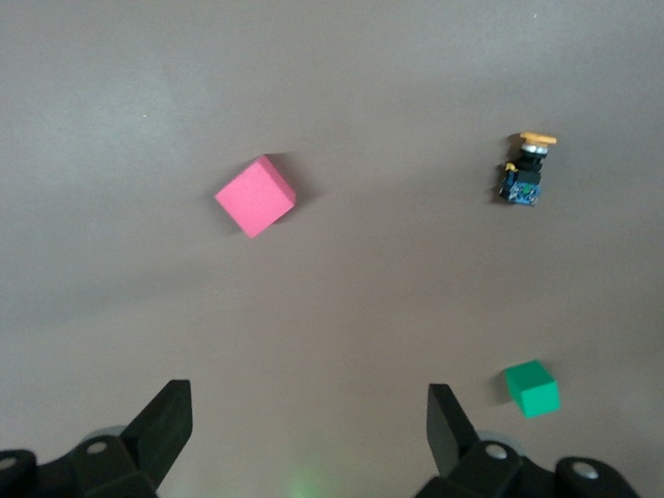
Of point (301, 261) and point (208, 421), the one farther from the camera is point (208, 421).
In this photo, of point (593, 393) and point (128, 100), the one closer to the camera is point (128, 100).
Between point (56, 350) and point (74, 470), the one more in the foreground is point (74, 470).
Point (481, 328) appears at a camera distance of 0.556 m.
